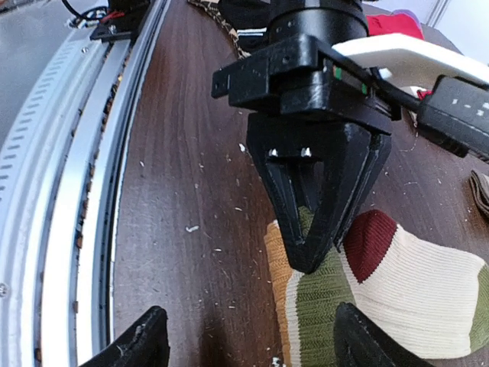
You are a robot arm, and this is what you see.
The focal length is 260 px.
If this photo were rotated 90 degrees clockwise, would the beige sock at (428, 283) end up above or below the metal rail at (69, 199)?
Below.
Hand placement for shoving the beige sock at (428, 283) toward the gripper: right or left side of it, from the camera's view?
Right.
